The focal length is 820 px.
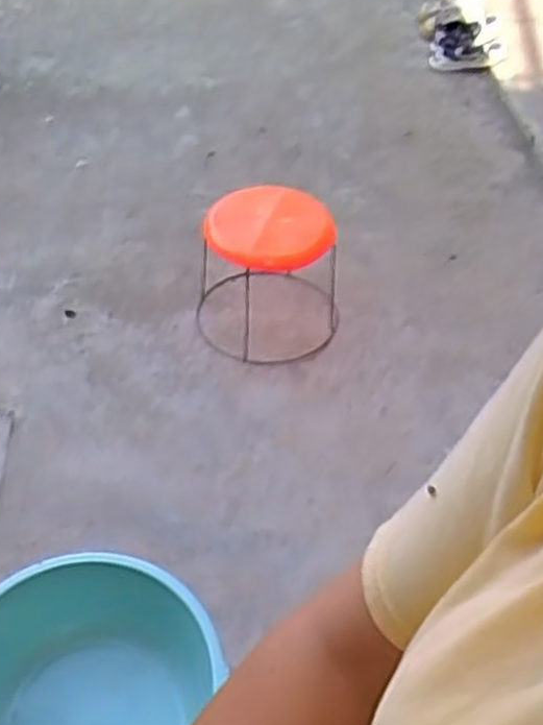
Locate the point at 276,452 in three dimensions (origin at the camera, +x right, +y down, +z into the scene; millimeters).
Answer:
(10, 179, 1628)

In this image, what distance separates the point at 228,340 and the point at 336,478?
422mm

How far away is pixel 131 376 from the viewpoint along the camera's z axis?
1.73 m

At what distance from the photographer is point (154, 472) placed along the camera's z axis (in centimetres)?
156.1

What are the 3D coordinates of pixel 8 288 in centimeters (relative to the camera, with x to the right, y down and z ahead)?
(-64.3, -18.1, 198.8)

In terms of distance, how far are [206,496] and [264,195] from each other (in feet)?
2.09

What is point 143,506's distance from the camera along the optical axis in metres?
1.49

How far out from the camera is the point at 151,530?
1.45 meters

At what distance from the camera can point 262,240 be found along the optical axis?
5.391 feet

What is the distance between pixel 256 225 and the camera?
1.66 metres

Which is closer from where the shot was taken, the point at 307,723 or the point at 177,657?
the point at 307,723

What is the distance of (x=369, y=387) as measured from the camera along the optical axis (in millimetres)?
1740

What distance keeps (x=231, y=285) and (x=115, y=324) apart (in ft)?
0.98

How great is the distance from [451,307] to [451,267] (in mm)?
141

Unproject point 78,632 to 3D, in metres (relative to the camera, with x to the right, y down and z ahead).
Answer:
(-0.257, 0.360, 1.076)

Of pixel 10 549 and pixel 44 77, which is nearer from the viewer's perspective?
pixel 10 549

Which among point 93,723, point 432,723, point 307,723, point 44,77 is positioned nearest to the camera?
point 432,723

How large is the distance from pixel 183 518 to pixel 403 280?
83.0cm

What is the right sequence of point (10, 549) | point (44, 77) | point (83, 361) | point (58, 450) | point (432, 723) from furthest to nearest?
point (44, 77) → point (83, 361) → point (58, 450) → point (10, 549) → point (432, 723)

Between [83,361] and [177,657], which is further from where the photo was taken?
[83,361]

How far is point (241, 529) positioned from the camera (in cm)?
149.9

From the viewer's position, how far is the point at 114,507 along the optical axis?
1.49 metres

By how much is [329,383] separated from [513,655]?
1488mm
